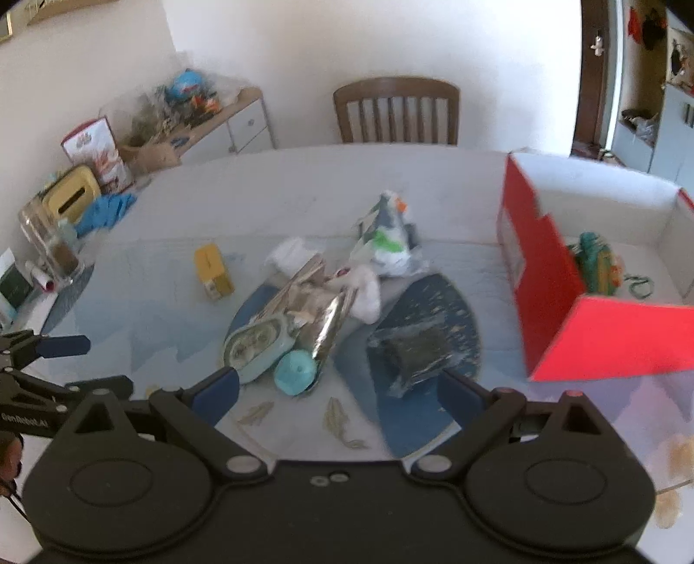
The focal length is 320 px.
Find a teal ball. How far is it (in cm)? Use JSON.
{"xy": [295, 372], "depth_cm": 25.0}
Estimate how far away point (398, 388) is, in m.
0.237
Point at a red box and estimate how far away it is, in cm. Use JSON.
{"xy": [607, 339], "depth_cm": 17.4}
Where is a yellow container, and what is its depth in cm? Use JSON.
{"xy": [72, 198], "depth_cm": 56.9}
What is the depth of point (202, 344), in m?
0.320
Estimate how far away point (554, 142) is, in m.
1.011
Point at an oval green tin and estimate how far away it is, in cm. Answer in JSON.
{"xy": [260, 342], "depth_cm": 26.7}
